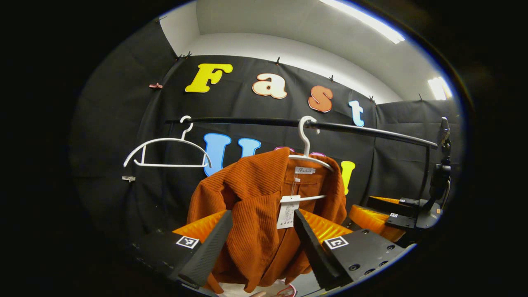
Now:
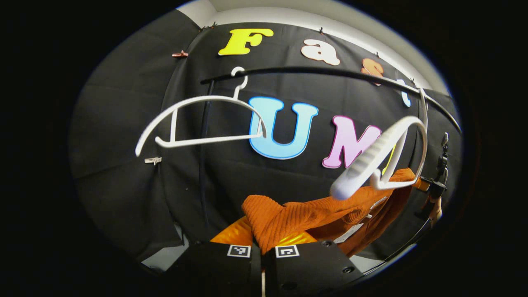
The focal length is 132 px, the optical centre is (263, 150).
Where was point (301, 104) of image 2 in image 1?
[246, 139]
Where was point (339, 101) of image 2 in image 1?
[281, 134]
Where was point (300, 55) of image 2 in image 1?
[251, 92]
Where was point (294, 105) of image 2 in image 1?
[240, 140]
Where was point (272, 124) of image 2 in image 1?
[222, 155]
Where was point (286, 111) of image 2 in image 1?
[232, 145]
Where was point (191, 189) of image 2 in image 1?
[157, 206]
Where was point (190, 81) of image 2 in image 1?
[162, 112]
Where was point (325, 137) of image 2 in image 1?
hidden
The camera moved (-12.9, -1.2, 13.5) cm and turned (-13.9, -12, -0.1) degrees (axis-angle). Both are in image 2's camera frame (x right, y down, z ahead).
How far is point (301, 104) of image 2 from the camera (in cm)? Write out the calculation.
In image 1: (246, 139)
Lens distortion: too large to triangulate
Depth by eye ≈ 55.6 cm
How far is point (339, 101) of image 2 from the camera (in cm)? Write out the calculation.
In image 1: (281, 134)
Lens distortion: too large to triangulate
Depth by eye ≈ 54.7 cm
